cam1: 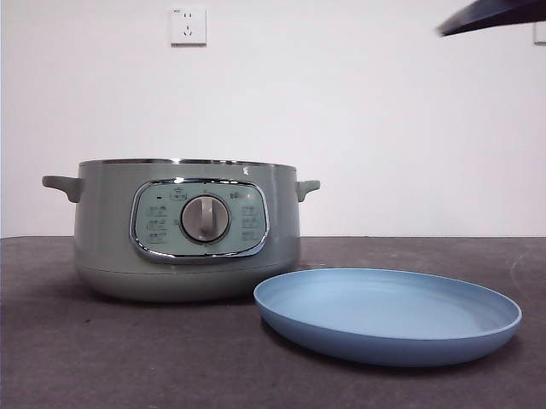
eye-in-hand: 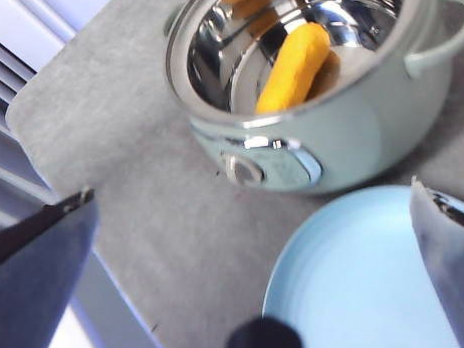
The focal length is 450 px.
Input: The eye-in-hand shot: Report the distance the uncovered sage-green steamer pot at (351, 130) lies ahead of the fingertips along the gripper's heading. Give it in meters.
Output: 0.189 meters
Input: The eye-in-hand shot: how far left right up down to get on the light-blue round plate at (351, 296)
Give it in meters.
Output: 0.073 meters to the right, then 0.190 meters down
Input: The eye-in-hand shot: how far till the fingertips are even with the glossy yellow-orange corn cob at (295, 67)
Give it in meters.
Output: 0.287 meters
